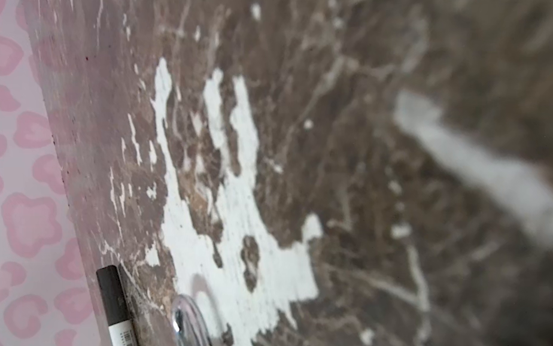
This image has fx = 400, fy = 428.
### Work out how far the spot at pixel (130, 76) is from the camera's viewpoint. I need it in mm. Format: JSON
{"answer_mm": 159}

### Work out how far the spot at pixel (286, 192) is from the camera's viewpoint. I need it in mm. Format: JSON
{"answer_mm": 78}

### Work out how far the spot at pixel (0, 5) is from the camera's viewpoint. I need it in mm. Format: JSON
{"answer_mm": 613}

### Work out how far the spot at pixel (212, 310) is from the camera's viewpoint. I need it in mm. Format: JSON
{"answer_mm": 123}

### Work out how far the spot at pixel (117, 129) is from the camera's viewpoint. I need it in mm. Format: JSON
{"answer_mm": 193}

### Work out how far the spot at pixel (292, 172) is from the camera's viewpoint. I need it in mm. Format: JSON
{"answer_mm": 75}

